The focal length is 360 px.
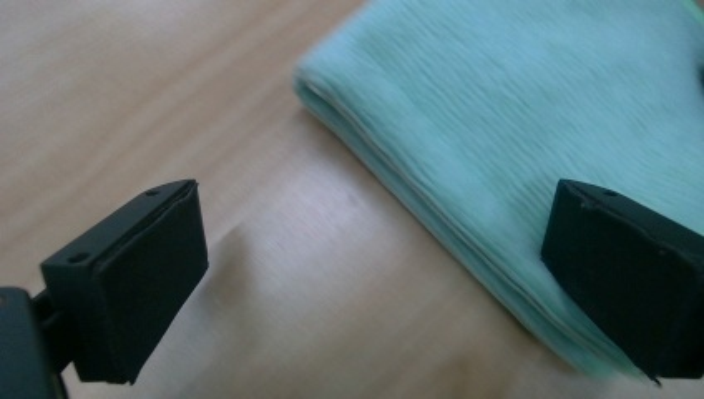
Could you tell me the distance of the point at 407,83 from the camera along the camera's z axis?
9.7cm

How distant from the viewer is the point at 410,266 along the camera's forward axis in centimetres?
10.7

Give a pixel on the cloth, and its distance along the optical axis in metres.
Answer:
[515, 125], 0.095 metres

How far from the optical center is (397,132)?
0.093 metres

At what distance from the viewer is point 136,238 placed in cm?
6.5

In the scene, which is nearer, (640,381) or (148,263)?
(148,263)

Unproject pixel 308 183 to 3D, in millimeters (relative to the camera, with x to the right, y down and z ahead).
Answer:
(-14, -5, 115)

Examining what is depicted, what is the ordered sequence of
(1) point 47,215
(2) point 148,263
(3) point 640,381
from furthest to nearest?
(1) point 47,215
(3) point 640,381
(2) point 148,263

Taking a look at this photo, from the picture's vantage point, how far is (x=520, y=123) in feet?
0.312

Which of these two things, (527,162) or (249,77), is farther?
(249,77)

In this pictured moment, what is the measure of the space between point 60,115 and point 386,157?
0.373 feet

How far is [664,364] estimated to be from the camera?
60mm

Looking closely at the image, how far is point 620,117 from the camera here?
98 mm

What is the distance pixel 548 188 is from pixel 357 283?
5.7 centimetres

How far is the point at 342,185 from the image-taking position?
11.6 centimetres

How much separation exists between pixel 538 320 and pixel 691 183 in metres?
0.054

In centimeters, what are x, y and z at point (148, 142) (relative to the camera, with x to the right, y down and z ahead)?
(-6.8, -1.9, 11.9)

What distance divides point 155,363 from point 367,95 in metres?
0.092
